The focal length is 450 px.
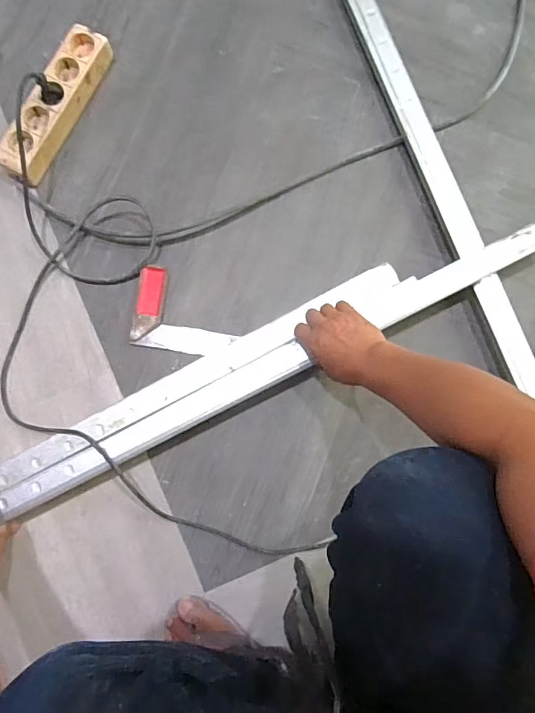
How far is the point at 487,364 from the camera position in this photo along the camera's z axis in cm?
69.6

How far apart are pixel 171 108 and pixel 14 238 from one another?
1.070 feet

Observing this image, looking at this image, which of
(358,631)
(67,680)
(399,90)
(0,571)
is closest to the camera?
(67,680)

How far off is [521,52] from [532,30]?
48mm

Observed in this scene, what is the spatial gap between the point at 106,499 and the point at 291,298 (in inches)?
16.23

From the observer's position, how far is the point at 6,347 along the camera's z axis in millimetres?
691

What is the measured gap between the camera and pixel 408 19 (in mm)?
791

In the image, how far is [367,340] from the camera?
0.564 metres

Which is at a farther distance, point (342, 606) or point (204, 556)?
point (204, 556)

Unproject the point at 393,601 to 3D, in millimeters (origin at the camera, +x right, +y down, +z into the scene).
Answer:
(96, 189, 327)

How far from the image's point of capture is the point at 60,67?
2.426ft

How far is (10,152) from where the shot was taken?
71.0 cm

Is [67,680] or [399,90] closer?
[67,680]

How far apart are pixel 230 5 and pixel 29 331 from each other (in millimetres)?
623

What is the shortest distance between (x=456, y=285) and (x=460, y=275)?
0.017 metres

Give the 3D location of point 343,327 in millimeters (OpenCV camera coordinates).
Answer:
(98, -34, 585)

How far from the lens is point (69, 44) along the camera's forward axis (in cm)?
74.2

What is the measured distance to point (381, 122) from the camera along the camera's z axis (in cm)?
77.2

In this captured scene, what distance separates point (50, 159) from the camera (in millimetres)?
732

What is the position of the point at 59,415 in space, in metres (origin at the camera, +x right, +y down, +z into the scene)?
(-0.317, 0.093, 0.678)

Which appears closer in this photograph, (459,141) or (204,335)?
(204,335)

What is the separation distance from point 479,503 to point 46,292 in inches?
25.95

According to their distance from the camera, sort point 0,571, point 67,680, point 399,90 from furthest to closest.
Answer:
point 399,90 > point 0,571 > point 67,680
